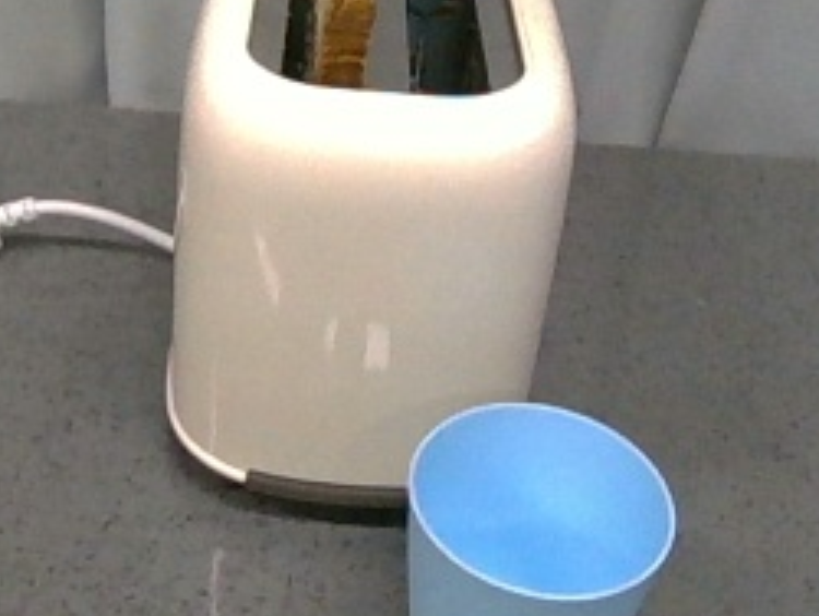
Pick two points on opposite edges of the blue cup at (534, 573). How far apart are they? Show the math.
Real size ≈ 7.0 cm
Edge pixels: (411, 573), (653, 573)
Size in the image = 653 − 411 = 242 px
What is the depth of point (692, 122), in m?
0.71
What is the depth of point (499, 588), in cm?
35.6
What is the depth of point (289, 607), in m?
0.45
